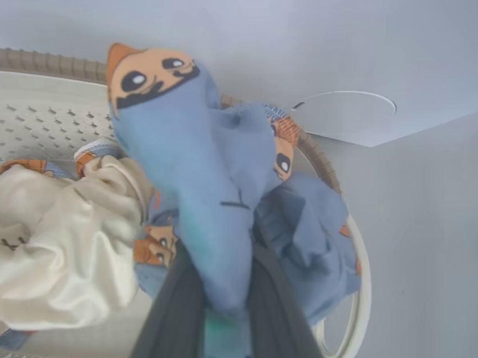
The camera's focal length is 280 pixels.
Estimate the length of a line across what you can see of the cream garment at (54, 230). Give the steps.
True size ≈ 10.5 cm
Opposite edges: (49, 173), (64, 328)
Size in pixels = √((64 - 49)² + (328 - 173)²) = 156 px
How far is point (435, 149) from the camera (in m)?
0.459
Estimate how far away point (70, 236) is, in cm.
16.0
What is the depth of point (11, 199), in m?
0.178
